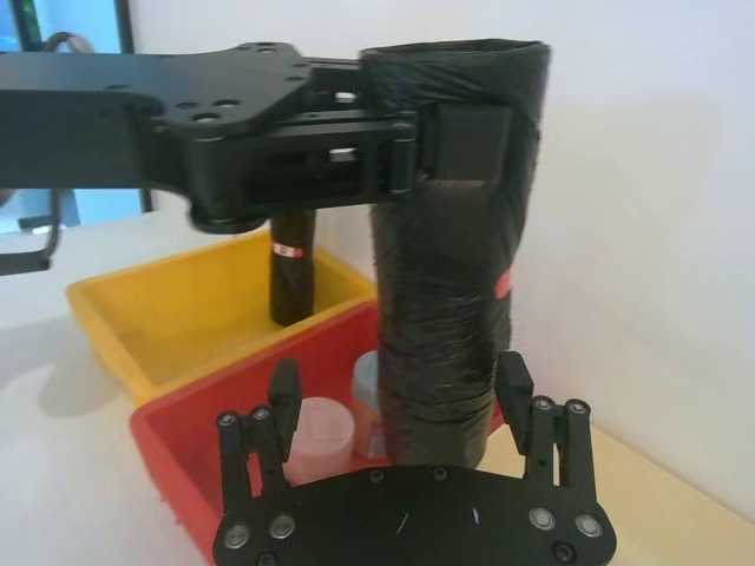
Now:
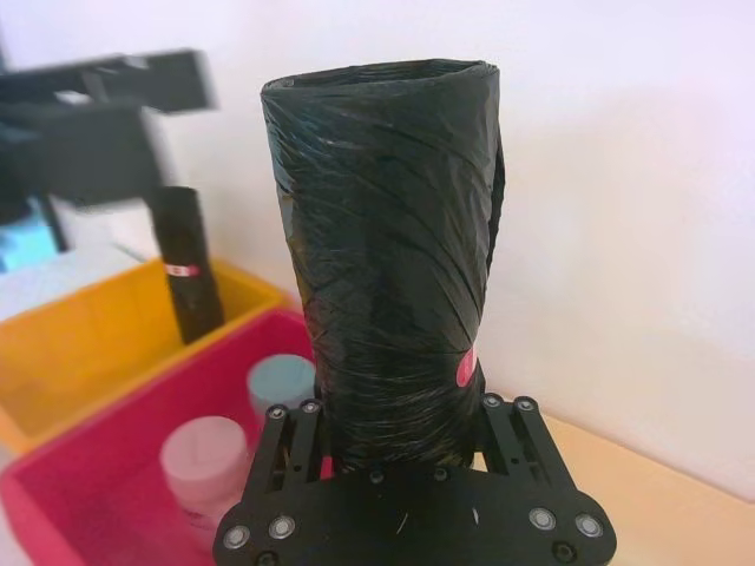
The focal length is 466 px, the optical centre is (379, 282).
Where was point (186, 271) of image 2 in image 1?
[292, 253]
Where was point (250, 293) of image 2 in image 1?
[349, 284]
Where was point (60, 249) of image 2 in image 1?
[147, 208]
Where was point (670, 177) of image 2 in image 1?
out of view
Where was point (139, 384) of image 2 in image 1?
[249, 354]
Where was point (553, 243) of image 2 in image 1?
[685, 293]
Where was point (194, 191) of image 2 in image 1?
hidden
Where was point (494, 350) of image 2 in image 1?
[593, 383]
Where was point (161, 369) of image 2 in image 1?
[267, 343]
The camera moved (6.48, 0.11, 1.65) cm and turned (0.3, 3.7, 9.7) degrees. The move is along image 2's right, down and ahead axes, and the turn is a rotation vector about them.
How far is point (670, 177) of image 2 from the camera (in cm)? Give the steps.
Match in image 1: out of view, so can't triangulate
Estimated depth ≈ 22.6 cm
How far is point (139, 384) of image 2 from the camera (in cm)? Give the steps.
Match in image 1: (249, 354)
Lens distortion: small
With the camera's turn undone = (249, 354) rotated by (-0.3, -3.7, -9.7) degrees = (231, 382)
Parallax in x = 231 - 139 = 92 px
Pixels from centre = 231 - 379 = -148 px
Depth = (focal length · move right - pixels from centre · move ahead) / parallax = (466 · 6.48 - (-148) · 1.65) / 92 = (3019.68 - (-244.2)) / 92 = 3263.88 / 92 = 35.5 cm
